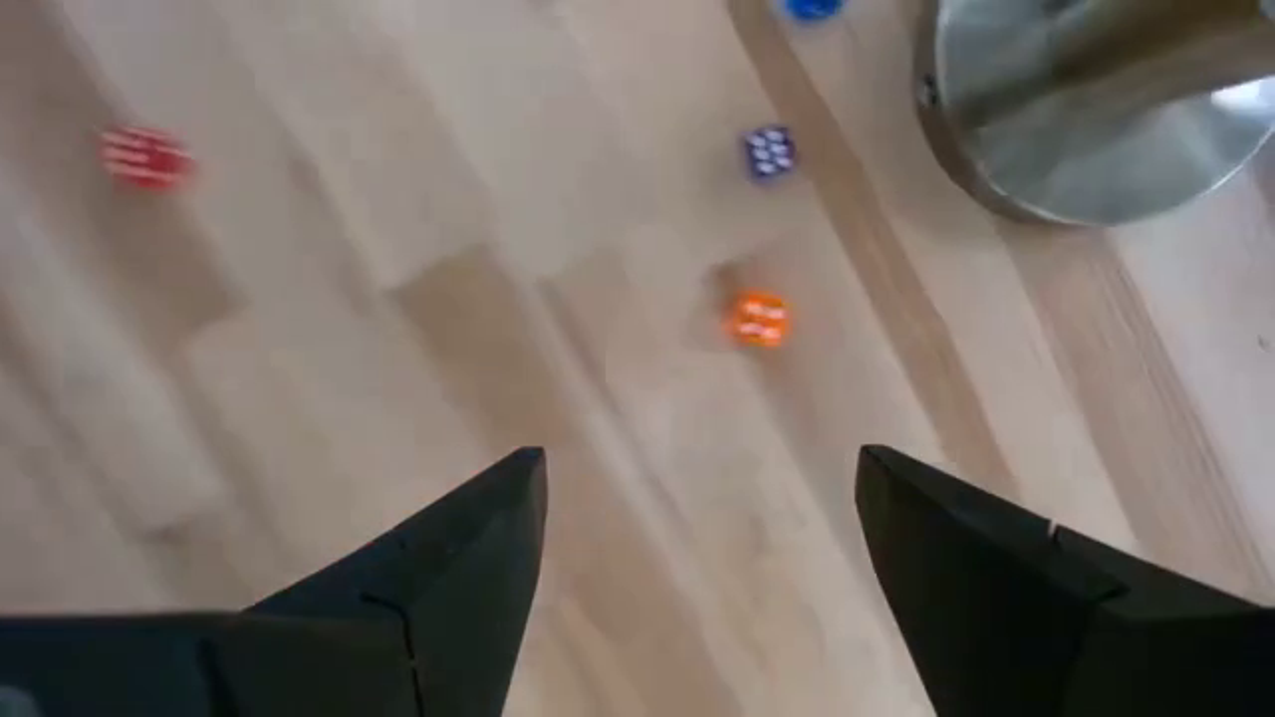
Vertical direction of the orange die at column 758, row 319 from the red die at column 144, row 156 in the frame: down
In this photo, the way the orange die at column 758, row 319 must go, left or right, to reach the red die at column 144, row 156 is left.
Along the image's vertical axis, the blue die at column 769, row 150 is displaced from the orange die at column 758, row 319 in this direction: up.
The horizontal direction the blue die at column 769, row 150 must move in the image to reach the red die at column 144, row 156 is left.
